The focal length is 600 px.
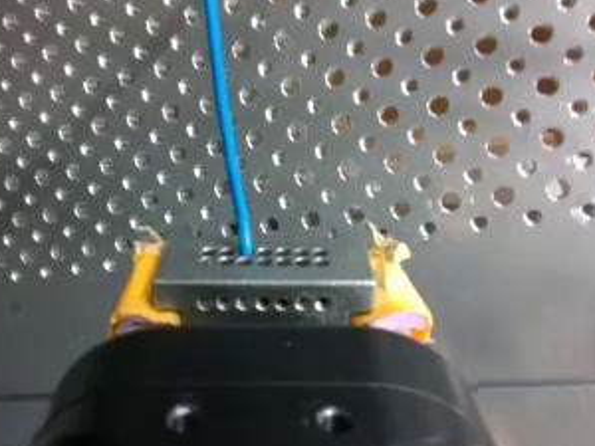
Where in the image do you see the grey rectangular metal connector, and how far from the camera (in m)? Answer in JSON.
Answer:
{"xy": [260, 282], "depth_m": 0.109}

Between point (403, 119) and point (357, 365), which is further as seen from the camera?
point (403, 119)

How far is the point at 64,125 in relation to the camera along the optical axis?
12.53 inches

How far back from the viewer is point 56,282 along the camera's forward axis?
337mm

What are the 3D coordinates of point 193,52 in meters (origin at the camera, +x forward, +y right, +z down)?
(0.292, -0.051, -0.083)

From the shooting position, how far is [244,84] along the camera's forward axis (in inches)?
11.09

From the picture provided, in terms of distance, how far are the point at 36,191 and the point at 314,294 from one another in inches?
10.47

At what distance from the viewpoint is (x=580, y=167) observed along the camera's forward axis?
0.834ft

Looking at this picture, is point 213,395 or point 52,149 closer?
point 213,395

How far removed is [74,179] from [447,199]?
195 mm

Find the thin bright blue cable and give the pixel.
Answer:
[227,104]

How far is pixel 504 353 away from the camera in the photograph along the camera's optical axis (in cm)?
27.4

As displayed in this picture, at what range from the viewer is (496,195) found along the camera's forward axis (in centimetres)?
26.5

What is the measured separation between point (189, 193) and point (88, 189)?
5.9 cm

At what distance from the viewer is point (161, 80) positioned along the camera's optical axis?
298mm

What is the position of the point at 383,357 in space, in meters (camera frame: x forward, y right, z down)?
(0.084, 0.012, 0.019)

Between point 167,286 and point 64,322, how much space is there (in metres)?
0.259

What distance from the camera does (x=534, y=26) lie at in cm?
24.8
